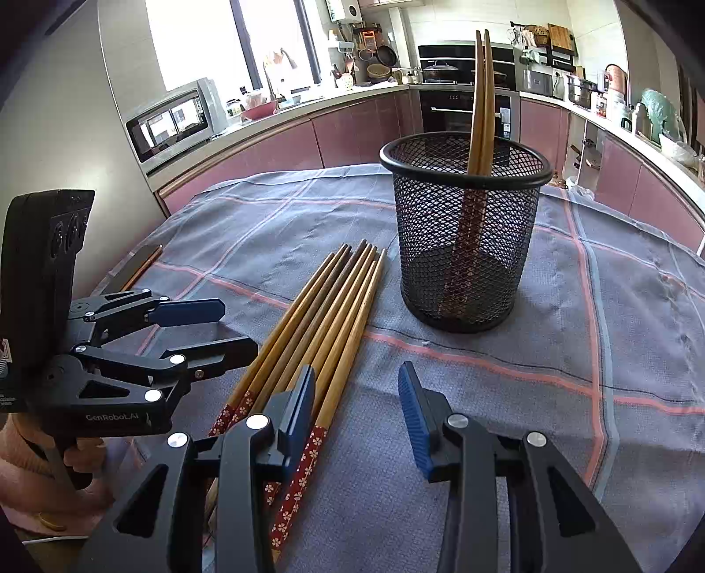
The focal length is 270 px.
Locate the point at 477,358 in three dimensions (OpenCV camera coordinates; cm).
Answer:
(6.9, 3.0, 13.8)

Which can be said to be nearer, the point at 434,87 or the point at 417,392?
the point at 417,392

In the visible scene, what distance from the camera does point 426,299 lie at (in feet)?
0.51

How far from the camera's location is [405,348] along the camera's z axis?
154 millimetres

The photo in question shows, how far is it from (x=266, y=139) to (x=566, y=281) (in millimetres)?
976

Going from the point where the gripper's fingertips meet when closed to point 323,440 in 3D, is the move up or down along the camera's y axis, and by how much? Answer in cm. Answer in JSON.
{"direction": "down", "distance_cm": 3.1}

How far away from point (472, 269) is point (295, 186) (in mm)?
316

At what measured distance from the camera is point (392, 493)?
3.95 inches

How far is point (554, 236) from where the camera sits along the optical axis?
18.8cm

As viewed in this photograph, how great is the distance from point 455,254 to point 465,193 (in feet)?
0.11

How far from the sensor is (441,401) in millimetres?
92

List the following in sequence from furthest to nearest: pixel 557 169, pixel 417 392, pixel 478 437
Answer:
pixel 557 169, pixel 417 392, pixel 478 437

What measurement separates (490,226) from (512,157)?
0.223 feet

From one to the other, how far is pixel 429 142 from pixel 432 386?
5.71 inches

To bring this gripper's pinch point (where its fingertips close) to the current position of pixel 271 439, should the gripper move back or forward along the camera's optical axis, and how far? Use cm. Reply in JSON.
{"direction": "back", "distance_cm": 5.5}

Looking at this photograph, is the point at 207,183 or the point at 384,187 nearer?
the point at 384,187

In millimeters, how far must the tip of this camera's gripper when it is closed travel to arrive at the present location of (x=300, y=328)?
62

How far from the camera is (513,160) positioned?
125mm

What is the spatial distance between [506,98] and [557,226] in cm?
212.1

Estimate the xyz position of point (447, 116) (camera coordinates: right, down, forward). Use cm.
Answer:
(76.7, -154.8, 172.9)

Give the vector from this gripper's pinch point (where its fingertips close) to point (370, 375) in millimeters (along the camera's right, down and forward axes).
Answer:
(8, 3, 17)

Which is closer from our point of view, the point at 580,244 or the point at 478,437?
the point at 478,437

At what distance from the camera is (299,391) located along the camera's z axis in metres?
0.10

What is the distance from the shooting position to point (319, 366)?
152 mm

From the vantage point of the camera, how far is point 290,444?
0.242 ft

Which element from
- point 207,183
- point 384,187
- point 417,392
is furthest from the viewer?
point 207,183

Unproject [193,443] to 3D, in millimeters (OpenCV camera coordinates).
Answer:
(-50, 43, 65)
